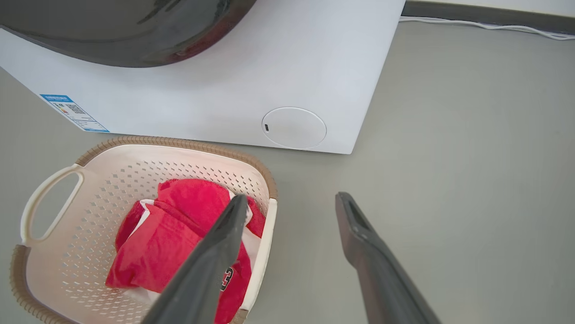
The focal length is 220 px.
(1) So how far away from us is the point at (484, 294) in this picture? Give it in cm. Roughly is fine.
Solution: 34 centimetres.
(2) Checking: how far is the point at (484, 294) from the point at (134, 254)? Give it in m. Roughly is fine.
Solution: 0.52 metres.
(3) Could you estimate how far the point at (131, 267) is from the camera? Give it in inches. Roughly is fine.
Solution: 12 inches.
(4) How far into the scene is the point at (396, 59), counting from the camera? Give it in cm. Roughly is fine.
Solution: 65 centimetres.
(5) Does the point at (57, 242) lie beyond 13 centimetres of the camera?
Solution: Yes.
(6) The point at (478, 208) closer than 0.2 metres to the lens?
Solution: No.
